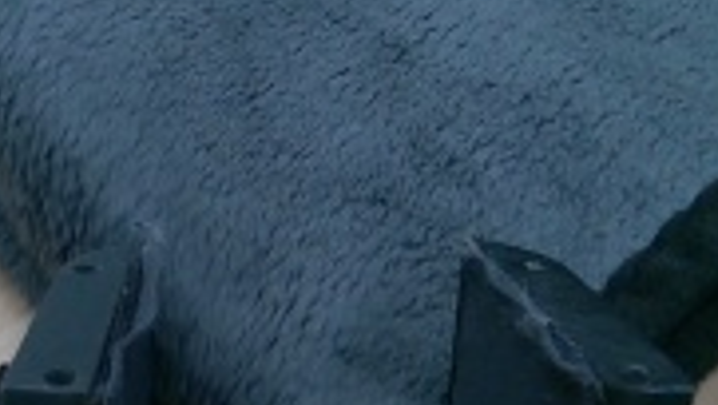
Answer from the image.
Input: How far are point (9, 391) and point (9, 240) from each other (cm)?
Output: 7
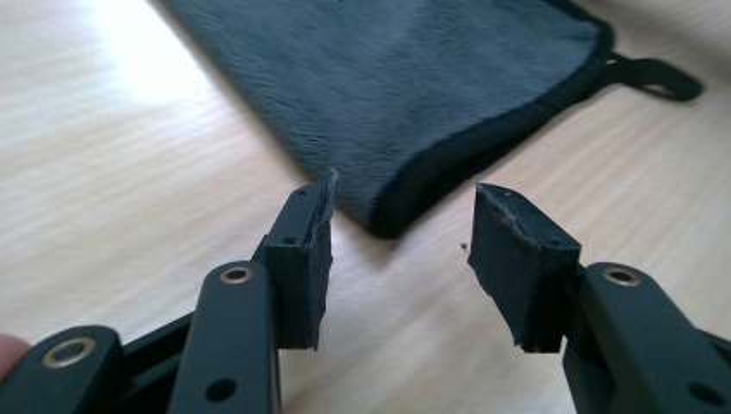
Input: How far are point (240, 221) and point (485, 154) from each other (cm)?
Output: 10
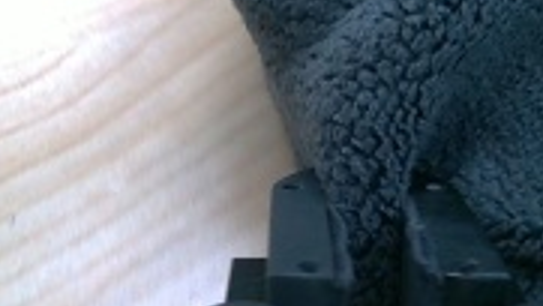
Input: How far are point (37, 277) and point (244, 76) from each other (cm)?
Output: 6
